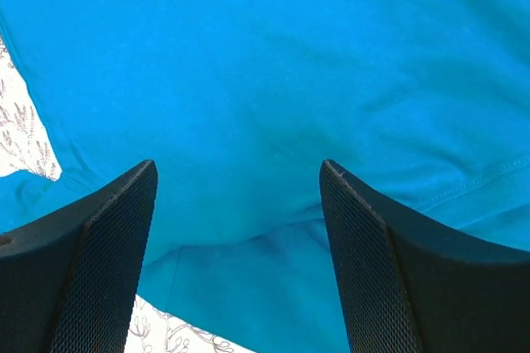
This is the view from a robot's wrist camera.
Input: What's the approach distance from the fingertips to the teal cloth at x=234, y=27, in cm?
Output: 11.9 centimeters.
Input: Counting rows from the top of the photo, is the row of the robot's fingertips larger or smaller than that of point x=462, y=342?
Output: Smaller.
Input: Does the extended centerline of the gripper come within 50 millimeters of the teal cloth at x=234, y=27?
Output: Yes.
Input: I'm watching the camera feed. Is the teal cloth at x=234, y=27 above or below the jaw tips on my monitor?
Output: Above.
